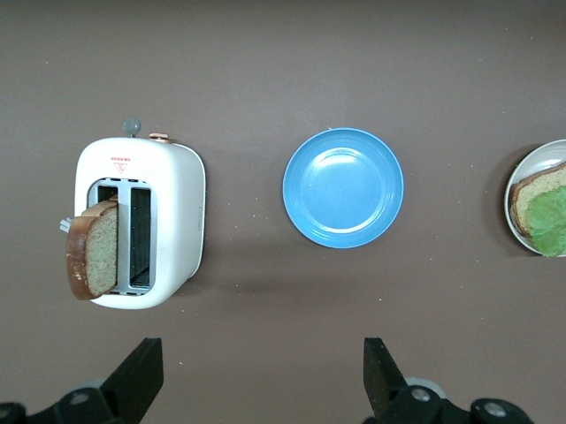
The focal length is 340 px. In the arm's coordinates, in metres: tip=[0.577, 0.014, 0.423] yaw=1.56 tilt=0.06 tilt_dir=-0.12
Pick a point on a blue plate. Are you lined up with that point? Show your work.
Blue plate: pixel (342, 180)
Where the gripper would land: (281, 214)
Gap right in the picture ≈ 0.103 m
Gap up in the picture ≈ 0.056 m
Picture right, in the arm's axes = (cos(yaw), sin(yaw)) = (cos(1.56), sin(1.56)) = (0.011, 1.000)
Picture up, in the arm's axes = (-sin(yaw), cos(yaw)) = (-1.000, 0.011)
Move = gap right · picture right + gap up · picture up = 0.103 · (0.011, 1.000) + 0.056 · (-1.000, 0.011) = (-0.055, 0.104) m
Goal = tip + move = (0.577, 0.014) + (-0.055, 0.104) = (0.522, 0.118) m
Length of the move = √((-0.055)² + 0.104²) = 0.118 m
Lined up (within 0.02 m)? 0.118 ≥ 0.02, so no
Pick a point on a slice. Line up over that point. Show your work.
Slice: pixel (93, 231)
Where the gripper would land: (281, 214)
Gap right in the picture ≈ -0.203 m
Gap up in the picture ≈ 0.018 m (as if seen from straight overhead; perspective puts the point's pixel below the landing spot)
Picture right, in the arm's axes = (cos(yaw), sin(yaw)) = (cos(1.56), sin(1.56)) = (0.011, 1.000)
Picture up, in the arm's axes = (-sin(yaw), cos(yaw)) = (-1.000, 0.011)
Move = gap right · picture right + gap up · picture up = -0.203 · (0.011, 1.000) + 0.018 · (-1.000, 0.011) = (-0.020, -0.203) m
Goal = tip + move = (0.577, 0.014) + (-0.020, -0.203) = (0.557, -0.189) m
Length of the move = √((-0.020)² + (-0.203)²) = 0.204 m
Lined up to begin with (within 0.02 m)? 0.204 ≥ 0.02, so no
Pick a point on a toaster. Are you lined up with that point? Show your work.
Toaster: pixel (154, 174)
Where the gripper would land: (281, 214)
Gap right in the picture ≈ -0.152 m
Gap up in the picture ≈ 0.077 m
Picture right, in the arm's axes = (cos(yaw), sin(yaw)) = (cos(1.56), sin(1.56)) = (0.011, 1.000)
Picture up, in the arm's axes = (-sin(yaw), cos(yaw)) = (-1.000, 0.011)
Move = gap right · picture right + gap up · picture up = -0.152 · (0.011, 1.000) + 0.077 · (-1.000, 0.011) = (-0.079, -0.151) m
Goal = tip + move = (0.577, 0.014) + (-0.079, -0.151) = (0.498, -0.137) m
Length of the move = √((-0.079)² + (-0.151)²) = 0.170 m
Lined up (within 0.02 m)? 0.170 ≥ 0.02, so no
